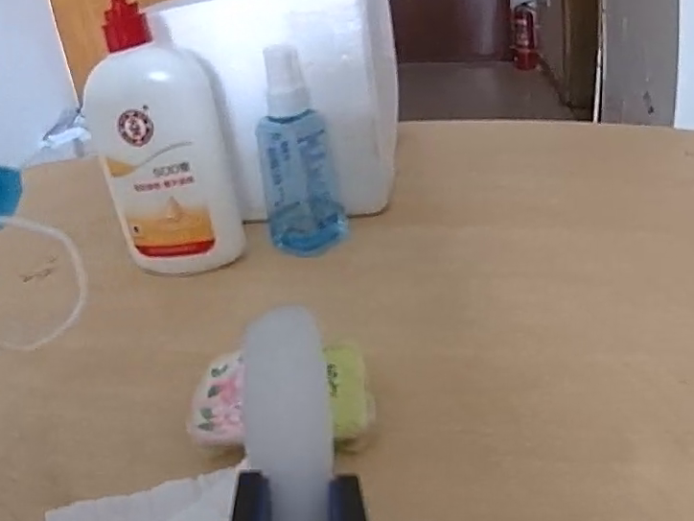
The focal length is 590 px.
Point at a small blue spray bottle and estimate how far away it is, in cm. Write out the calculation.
Pixel: (308, 221)
Endpoints: (259, 157), (329, 143)
Size in the image = √((329 − 259)² + (157 − 143)²) = 71 px
Physical size ≈ 4.2 cm
Distance = focal length × physical size / size in the image = 590 × 4.2 / 71 = 34.9 cm
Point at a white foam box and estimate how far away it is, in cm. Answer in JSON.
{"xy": [330, 12], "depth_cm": 30.7}
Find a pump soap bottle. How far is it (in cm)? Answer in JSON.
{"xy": [149, 104], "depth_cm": 30.1}
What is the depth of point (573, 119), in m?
2.538
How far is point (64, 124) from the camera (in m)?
1.683
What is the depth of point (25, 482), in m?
0.250
